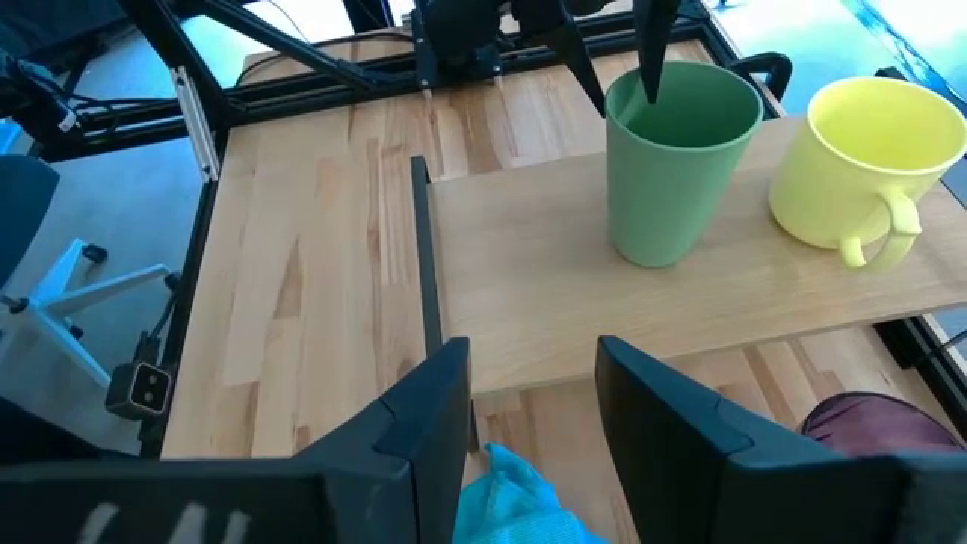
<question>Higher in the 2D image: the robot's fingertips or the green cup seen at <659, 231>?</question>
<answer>In the 2D image, the green cup seen at <659, 231> appears higher than the robot's fingertips.</answer>
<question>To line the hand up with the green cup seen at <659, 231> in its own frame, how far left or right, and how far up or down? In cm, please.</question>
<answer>The sideways and vertical offset from the gripper's axis to the green cup seen at <659, 231> is 10.1 cm to the right and 3.4 cm down.</answer>
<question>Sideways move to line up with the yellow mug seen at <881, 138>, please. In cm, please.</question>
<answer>The horizontal offset in the image from the tool tip to the yellow mug seen at <881, 138> is 25.7 cm to the right.</answer>
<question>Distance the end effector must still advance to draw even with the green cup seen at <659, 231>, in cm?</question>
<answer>The along-axis distance from the fingertips to the green cup seen at <659, 231> works out to 22.2 cm.</answer>
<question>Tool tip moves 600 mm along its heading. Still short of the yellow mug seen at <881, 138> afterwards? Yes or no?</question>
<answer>No.</answer>
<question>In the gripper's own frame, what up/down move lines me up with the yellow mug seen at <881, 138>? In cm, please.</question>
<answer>For the arm to point straight at the yellow mug seen at <881, 138>, its up/down shift in the end effector's frame is 2.5 cm up.</answer>
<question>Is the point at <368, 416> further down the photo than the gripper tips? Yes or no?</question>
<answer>Yes.</answer>
